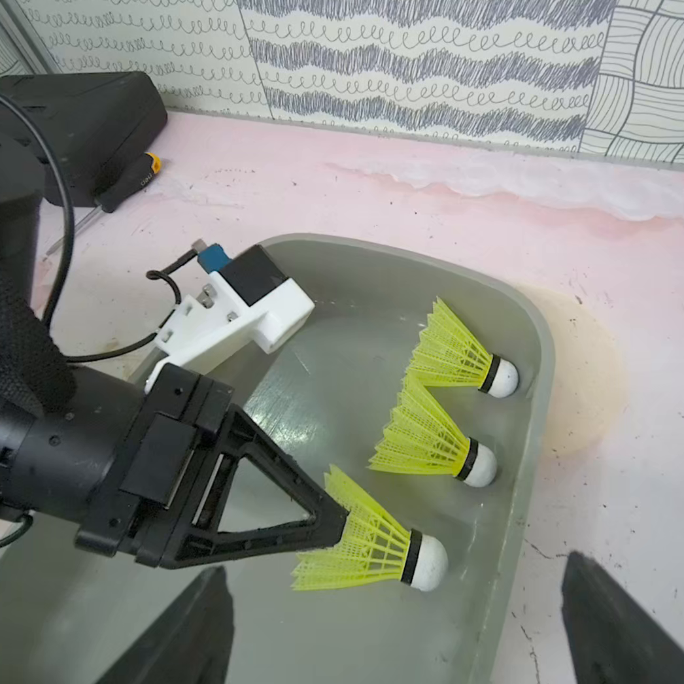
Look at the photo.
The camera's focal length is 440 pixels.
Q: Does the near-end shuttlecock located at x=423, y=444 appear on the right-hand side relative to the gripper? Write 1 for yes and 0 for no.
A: 1
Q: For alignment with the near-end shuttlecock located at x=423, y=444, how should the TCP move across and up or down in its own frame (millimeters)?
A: Go 16 mm right and 88 mm down.
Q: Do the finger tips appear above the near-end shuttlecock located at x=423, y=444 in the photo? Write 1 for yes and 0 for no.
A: 0.
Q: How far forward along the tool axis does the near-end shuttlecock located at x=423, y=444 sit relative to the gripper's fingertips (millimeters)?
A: Around 151 mm to go.
